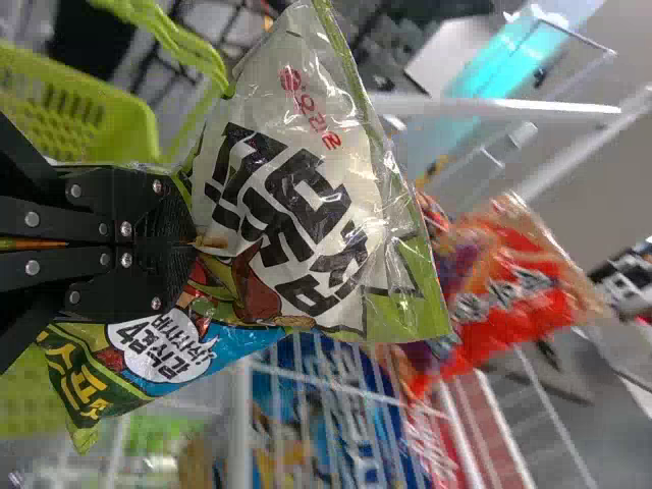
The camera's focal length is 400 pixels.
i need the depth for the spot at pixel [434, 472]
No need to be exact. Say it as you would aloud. thirty-seven centimetres
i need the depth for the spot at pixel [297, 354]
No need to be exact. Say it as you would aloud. forty-three centimetres
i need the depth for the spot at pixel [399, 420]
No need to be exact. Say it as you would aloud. thirty-nine centimetres
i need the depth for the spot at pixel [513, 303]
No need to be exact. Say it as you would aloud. thirty-five centimetres
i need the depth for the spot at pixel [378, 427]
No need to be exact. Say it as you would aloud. thirty-nine centimetres
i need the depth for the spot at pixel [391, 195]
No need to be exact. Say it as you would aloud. seventeen centimetres
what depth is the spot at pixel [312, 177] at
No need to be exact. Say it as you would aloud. fifteen centimetres
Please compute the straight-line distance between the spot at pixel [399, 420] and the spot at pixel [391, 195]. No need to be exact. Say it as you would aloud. twenty-nine centimetres
